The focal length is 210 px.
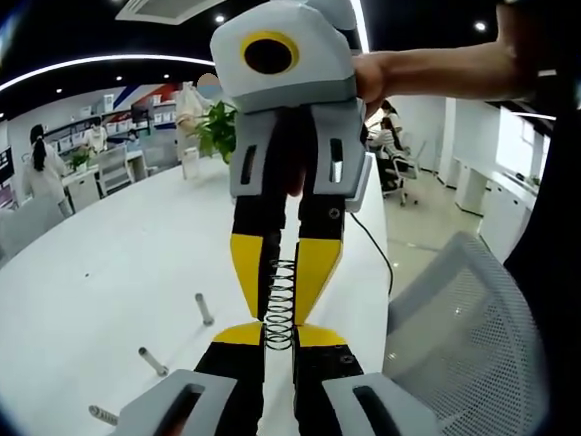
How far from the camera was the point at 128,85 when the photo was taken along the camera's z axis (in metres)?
3.444

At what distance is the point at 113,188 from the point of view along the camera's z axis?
81.33 inches

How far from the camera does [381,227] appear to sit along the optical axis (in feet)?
1.715

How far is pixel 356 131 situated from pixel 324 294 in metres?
0.276

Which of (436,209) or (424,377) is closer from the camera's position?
(424,377)

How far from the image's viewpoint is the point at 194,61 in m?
3.548

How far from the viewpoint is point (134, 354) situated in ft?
0.613

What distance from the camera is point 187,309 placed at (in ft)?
0.915

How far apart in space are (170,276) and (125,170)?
2.847 m

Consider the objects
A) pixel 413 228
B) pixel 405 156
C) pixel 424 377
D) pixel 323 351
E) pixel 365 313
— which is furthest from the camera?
pixel 405 156

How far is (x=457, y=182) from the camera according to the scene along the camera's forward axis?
141.74 inches

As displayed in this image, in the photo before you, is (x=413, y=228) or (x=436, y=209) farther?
(x=436, y=209)

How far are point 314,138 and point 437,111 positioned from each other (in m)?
5.972

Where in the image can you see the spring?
(281, 304)

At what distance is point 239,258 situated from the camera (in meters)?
0.110

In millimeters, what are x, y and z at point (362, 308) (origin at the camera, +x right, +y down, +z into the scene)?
(113, 139, 294)

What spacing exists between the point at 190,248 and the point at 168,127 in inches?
218.40

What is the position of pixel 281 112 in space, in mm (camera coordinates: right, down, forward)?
(-5, -67, 122)
